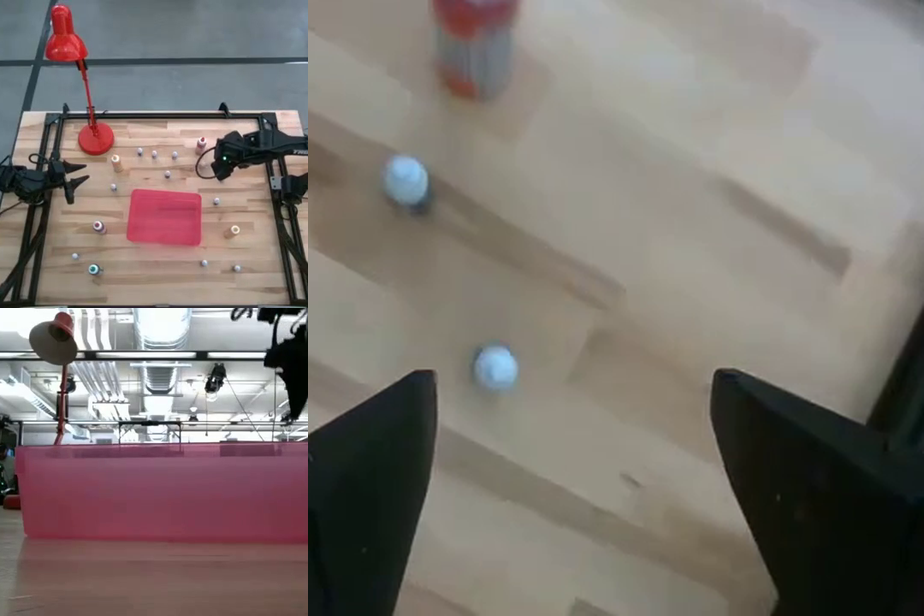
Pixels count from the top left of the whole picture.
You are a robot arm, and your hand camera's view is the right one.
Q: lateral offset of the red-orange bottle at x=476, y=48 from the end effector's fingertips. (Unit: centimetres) left by 3.5
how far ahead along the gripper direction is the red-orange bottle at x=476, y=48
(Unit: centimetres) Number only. 15.0
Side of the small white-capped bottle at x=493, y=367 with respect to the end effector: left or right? left
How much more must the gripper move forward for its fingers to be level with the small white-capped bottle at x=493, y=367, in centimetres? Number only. 14.0
